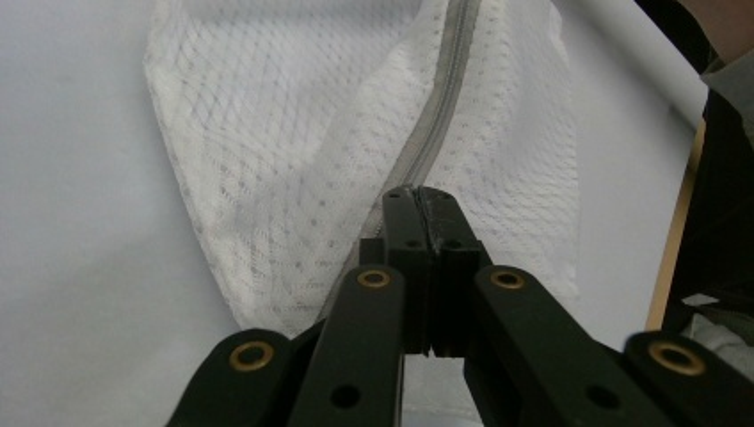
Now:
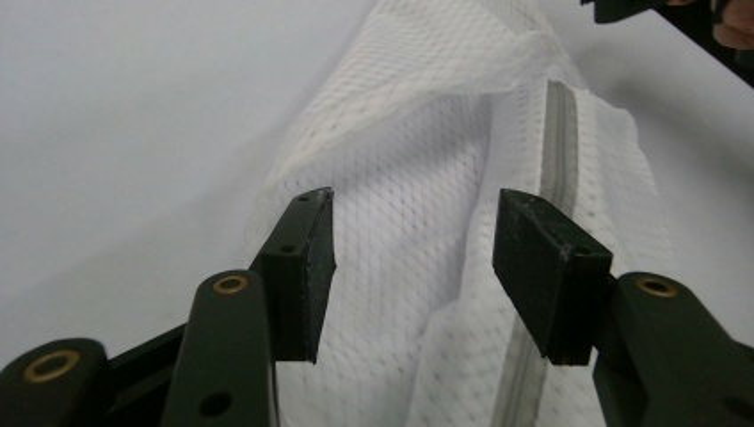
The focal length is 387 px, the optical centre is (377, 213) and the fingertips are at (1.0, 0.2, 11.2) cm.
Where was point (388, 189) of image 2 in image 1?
[317, 33]
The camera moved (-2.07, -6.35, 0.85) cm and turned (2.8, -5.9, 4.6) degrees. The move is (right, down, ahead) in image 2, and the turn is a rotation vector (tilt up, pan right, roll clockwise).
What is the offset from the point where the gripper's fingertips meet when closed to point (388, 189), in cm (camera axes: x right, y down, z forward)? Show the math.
In image 1: (317, 33)
Lens distortion: small
Without the rotation = (317, 33) rotated by (-2.8, 5.9, -4.6) degrees = (345, 61)
Shift in y = 61 - 189 = -128 px
Pixels from centre = 61 - 213 = -152 px
Depth = (focal length * move down - pixels from centre * move ahead) / shift = (387 * (-6.35) - (-152) * 0.85) / (-128) = (-2457.45 - (-129.2)) / (-128) = -2328.25 / (-128) = 18.2 cm
Right of the camera = (x - centre x) * depth / focal length = (388 - 377) * 18.2 / 387 = 0.5 cm
Down from the camera = (y - centre y) * depth / focal length = (189 - 213) * 18.2 / 387 = -1.1 cm
From the fingertips = (right, down, depth) - fingertips = (0.5, -1.1, 18.2) - (1.0, 0.2, 11.2) = (-0.5, -1.3, 7.0) cm
Would the fingertips close on that exact spot? no
